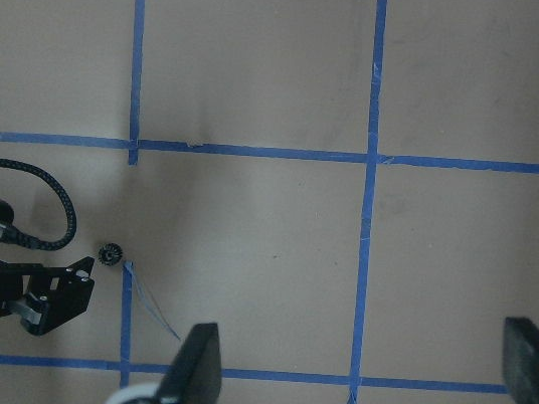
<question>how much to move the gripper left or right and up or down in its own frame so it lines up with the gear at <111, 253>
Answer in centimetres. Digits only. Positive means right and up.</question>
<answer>(-23.5, -7.3)</answer>
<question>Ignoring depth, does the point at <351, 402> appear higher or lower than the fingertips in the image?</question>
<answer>lower</answer>
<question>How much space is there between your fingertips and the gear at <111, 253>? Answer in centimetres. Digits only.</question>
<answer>40.3</answer>
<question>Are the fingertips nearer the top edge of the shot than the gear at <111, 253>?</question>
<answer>no</answer>
